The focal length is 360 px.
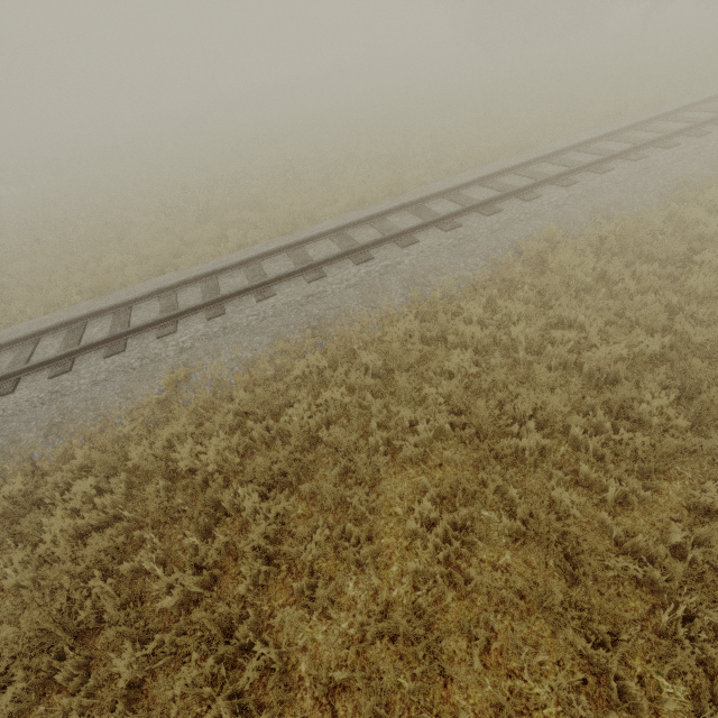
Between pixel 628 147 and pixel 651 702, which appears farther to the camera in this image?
pixel 628 147

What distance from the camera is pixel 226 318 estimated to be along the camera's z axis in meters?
7.79

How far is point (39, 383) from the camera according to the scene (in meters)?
7.20

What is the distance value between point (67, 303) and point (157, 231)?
509 centimetres

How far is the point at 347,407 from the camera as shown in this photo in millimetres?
5906

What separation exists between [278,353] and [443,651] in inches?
204

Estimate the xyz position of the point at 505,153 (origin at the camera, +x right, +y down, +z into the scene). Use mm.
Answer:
(5222, -7343, 12805)

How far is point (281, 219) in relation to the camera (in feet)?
37.2

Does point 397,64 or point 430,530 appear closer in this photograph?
point 430,530

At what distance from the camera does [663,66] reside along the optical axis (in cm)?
1850

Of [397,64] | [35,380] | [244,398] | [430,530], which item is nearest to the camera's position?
[430,530]

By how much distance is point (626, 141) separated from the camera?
11.1 metres

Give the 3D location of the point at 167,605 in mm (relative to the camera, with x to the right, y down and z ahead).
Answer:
(-2206, 2840, 4141)

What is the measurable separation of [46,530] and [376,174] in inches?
577

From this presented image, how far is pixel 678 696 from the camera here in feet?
10.3

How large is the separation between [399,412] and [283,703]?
3513 mm

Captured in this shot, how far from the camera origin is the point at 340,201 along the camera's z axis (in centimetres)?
1288

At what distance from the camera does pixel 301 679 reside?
366 centimetres

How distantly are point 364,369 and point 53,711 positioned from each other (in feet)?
18.0

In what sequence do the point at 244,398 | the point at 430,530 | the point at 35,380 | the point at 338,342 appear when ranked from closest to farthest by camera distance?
the point at 430,530, the point at 244,398, the point at 338,342, the point at 35,380

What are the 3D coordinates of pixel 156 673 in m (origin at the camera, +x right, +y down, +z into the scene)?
(-2.21, 3.43, 3.91)

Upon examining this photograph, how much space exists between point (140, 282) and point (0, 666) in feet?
31.1

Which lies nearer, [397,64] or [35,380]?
[35,380]
